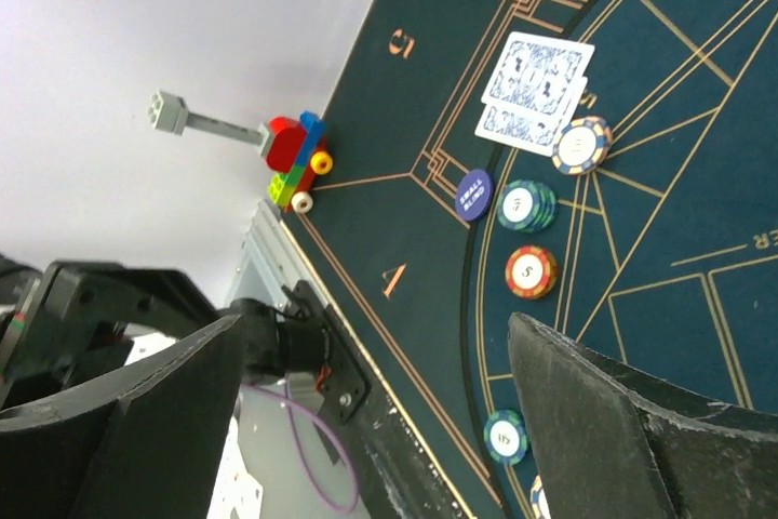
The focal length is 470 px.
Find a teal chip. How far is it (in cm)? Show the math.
Pixel: (505, 431)
Endpoints: (497, 411), (514, 464)
Span in pixels = sqrt((514 - 497)^2 + (464 - 411)^2) = 56 px
Actual span: about 4.2 cm
Distance = focal length * actual span / span in pixels = 470 * 4.2 / 56 = 35.2 cm
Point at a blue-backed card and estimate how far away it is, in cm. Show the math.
Pixel: (542, 62)
Endpoints: (521, 113), (552, 38)
Span in pixels = sqrt((552 - 521)^2 + (113 - 38)^2) = 81 px
Actual span: about 6.4 cm
Distance = focal length * actual span / span in pixels = 470 * 6.4 / 81 = 37.1 cm
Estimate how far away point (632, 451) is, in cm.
7.6
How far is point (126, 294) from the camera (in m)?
0.236
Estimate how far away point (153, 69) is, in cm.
57.8
